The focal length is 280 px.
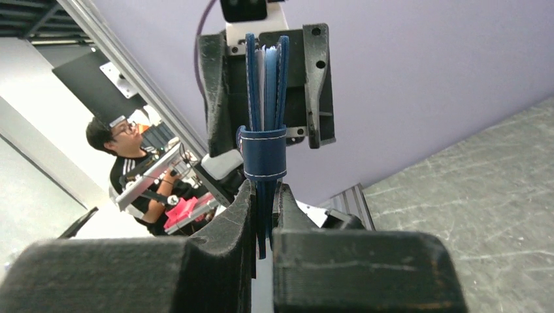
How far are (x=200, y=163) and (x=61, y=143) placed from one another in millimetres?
2759

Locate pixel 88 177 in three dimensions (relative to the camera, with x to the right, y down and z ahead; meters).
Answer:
(-1.847, 0.209, 2.681)

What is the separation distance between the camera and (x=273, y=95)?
12.8cm

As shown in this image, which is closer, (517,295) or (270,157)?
(270,157)

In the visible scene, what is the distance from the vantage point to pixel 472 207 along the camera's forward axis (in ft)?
1.755

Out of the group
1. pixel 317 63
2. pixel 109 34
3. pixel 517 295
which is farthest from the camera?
pixel 109 34

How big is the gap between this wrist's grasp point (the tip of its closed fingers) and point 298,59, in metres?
0.139

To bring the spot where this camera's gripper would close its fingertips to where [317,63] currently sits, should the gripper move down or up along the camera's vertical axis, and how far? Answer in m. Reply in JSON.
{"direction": "up", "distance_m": 0.091}

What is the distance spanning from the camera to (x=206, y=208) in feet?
4.434

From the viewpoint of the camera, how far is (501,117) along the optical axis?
27.07 inches

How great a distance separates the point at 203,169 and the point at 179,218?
919 millimetres

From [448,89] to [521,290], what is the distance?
0.450 metres

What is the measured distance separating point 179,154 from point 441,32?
83.9 cm

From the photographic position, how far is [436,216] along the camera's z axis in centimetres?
56.5

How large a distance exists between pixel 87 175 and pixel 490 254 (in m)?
3.124

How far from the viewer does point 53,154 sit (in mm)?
2594

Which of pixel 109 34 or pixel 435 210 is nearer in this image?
pixel 435 210

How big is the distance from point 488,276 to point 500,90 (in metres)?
0.464

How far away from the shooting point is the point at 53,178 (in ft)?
8.882

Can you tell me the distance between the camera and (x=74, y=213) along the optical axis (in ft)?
8.924

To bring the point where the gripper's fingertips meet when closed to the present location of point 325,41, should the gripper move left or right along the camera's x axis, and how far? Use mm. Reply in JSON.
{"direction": "right", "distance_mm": 41}

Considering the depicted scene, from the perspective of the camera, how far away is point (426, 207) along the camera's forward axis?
0.600 m

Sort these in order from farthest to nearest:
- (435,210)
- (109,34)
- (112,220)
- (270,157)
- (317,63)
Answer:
1. (112,220)
2. (109,34)
3. (435,210)
4. (317,63)
5. (270,157)

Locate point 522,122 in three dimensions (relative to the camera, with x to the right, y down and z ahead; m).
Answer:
(0.543, -0.073, 0.632)

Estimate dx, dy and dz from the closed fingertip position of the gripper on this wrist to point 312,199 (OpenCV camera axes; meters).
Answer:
(0.095, 0.110, 0.678)

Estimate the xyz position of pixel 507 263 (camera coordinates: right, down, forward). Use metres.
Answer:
(0.340, 0.164, 0.423)
